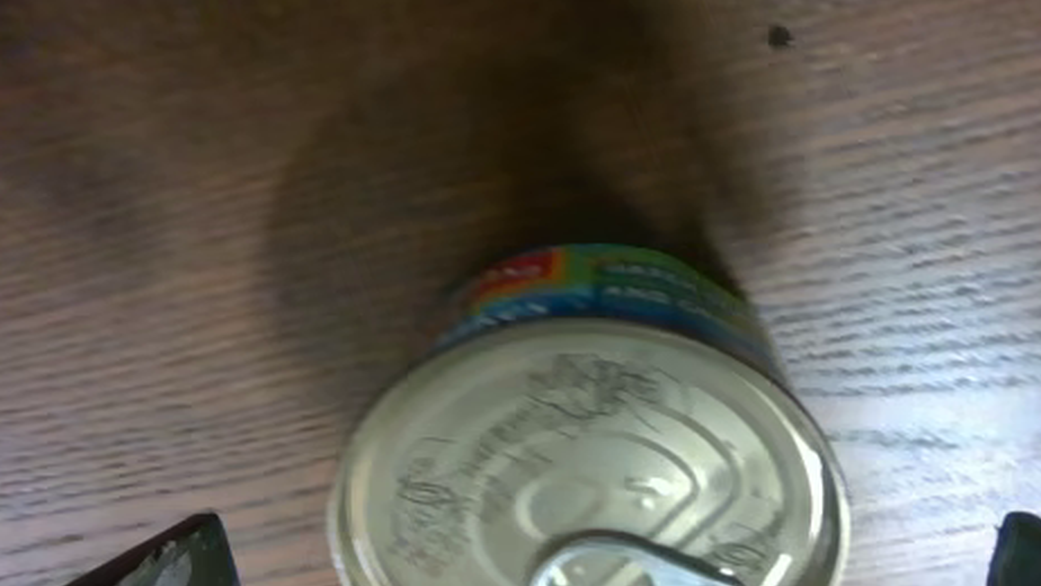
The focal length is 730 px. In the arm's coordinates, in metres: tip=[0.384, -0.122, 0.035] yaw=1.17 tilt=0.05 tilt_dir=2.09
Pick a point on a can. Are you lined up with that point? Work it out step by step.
Can: pixel (591, 512)
Going straight down, the gripper lands at: (614, 494)
Error right in the picture ~ -0.004 m
Error up in the picture ~ -0.004 m
Picture right, in the arm's axes = (cos(yaw), sin(yaw)) = (cos(1.17), sin(1.17)) = (0.390, 0.921)
Picture up, in the arm's axes = (-sin(yaw), cos(yaw)) = (-0.921, 0.390)
Move = error right * picture right + error up * picture up = -0.004 * (0.390, 0.921) + (-0.004) * (-0.921, 0.390) = (0.002, -0.005) m
New position = tip + move = (0.384, -0.122) + (0.002, -0.005) = (0.386, -0.127) m
Distance to move = sqrt(0.002**2 + (-0.005)**2) = 0.005 m
Lined up (within 0.02 m)? 0.005 < 0.02, so yes
